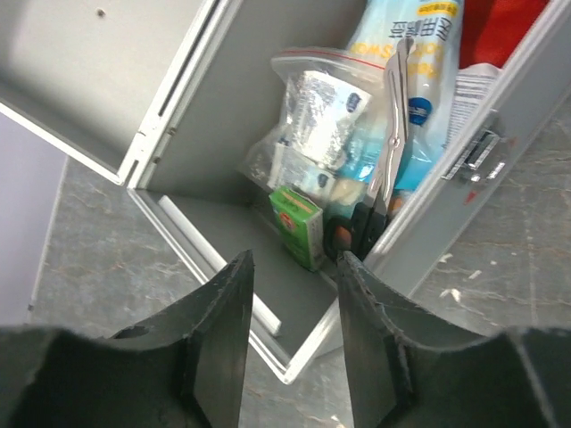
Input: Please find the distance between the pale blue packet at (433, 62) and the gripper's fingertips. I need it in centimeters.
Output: approximately 14.4 centimeters
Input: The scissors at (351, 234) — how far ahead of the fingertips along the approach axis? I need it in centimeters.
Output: approximately 6.7 centimeters
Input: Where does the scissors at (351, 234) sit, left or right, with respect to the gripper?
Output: right
